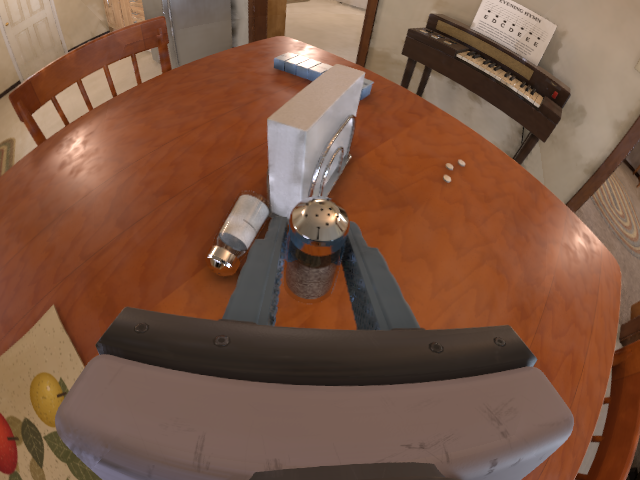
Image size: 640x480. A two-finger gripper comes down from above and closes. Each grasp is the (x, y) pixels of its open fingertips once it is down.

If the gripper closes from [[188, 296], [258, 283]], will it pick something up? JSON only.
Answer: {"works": false, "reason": "misses"}

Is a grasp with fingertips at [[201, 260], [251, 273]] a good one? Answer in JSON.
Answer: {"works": true}

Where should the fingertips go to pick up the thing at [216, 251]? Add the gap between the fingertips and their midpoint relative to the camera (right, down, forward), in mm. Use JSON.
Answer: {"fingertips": [[203, 252], [244, 284]], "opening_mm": 58, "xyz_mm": [-95, 28, 273]}

